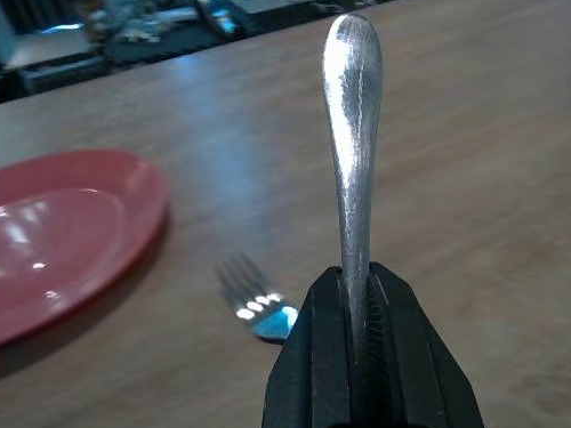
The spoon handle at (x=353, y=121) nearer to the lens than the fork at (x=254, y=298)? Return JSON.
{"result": true}
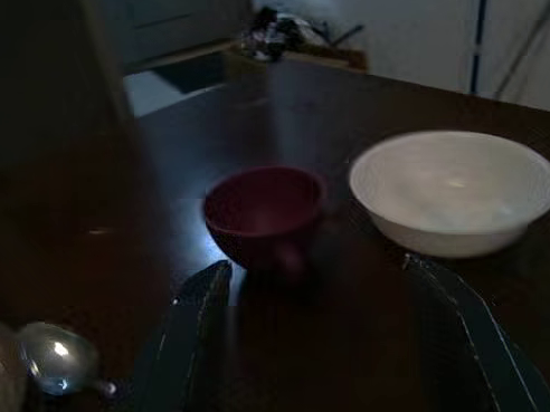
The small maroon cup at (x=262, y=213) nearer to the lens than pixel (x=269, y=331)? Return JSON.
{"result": false}
